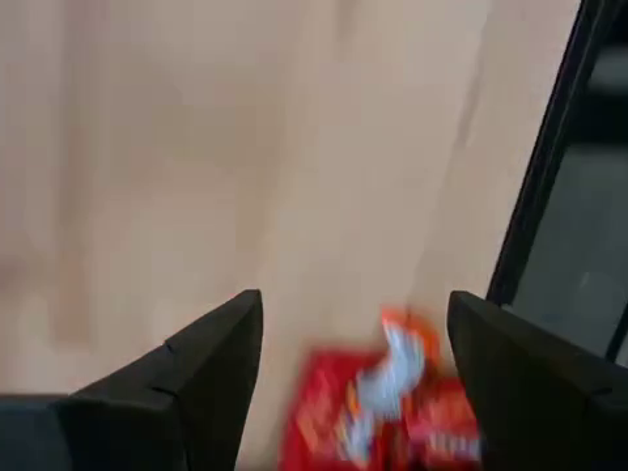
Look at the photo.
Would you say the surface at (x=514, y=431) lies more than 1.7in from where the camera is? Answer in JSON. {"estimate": true}
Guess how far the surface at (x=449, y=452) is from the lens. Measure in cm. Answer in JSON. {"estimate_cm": 26.0}
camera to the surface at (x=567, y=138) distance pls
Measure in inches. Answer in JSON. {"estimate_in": 9.4}
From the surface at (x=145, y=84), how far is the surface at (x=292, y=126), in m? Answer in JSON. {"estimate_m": 0.062}
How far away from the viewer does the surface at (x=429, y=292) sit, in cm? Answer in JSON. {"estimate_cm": 24.3}
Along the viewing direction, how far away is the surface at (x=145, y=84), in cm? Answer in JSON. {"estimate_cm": 16.8}
